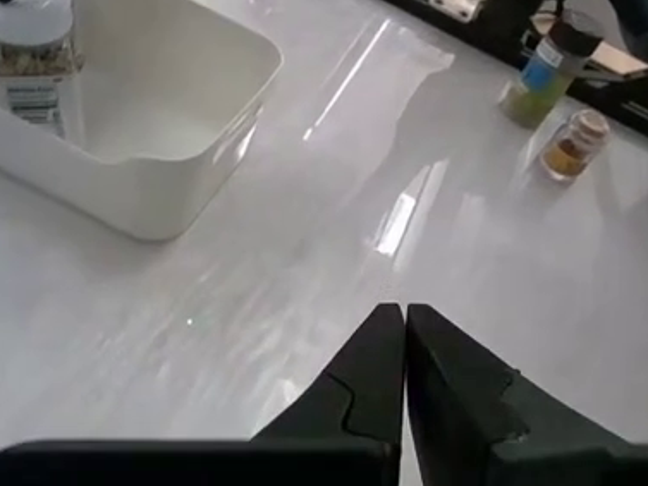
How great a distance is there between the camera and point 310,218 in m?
0.383

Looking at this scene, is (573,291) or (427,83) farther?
(427,83)

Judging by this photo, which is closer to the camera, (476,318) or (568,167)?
(476,318)

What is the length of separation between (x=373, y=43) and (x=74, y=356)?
39.4 centimetres

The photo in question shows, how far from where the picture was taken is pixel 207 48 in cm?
37.2

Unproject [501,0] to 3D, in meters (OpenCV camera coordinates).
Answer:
(0.182, -0.248, 0.554)

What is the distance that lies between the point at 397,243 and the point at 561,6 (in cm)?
33.3

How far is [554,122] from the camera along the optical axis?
1.780 ft

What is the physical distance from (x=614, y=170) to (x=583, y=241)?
12.2 centimetres

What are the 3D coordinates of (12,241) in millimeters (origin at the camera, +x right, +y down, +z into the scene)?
(-171, -1, 316)

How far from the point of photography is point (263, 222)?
37.1 cm

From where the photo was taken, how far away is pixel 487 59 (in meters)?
0.582

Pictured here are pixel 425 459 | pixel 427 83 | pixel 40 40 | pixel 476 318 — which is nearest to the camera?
pixel 425 459

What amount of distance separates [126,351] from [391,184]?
8.89 inches

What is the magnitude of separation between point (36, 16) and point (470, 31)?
440mm

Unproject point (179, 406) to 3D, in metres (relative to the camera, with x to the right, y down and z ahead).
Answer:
(-0.072, 0.082, 0.287)

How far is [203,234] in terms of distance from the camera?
1.158ft

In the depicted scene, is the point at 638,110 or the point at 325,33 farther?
the point at 638,110

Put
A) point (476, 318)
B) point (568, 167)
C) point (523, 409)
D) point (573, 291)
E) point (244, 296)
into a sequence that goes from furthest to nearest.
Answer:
1. point (568, 167)
2. point (573, 291)
3. point (476, 318)
4. point (244, 296)
5. point (523, 409)

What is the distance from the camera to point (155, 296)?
319 mm

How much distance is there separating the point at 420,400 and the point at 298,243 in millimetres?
286

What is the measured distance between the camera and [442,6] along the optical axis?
585 mm

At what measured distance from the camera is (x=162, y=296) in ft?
1.051
